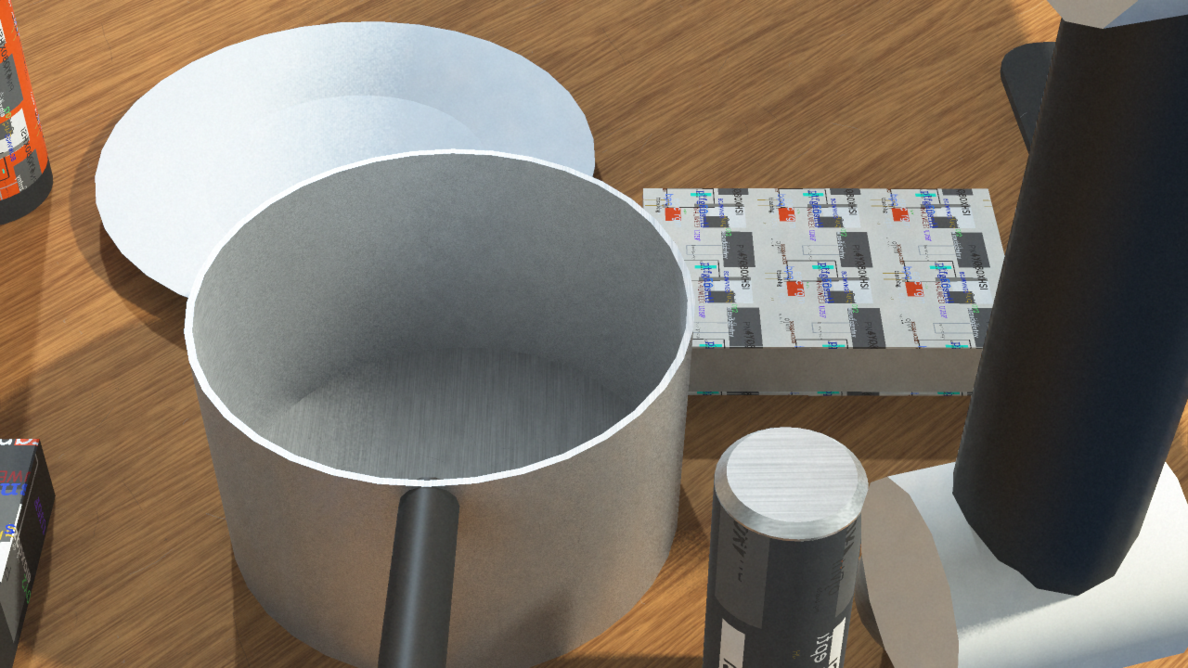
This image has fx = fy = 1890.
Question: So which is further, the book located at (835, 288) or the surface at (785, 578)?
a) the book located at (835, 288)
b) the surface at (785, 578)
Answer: a)

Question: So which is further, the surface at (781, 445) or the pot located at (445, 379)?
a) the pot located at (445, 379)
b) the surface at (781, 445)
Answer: a)

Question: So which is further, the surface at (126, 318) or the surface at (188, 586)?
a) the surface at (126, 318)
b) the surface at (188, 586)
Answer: a)

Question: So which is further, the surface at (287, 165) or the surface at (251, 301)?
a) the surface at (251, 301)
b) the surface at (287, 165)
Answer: b)

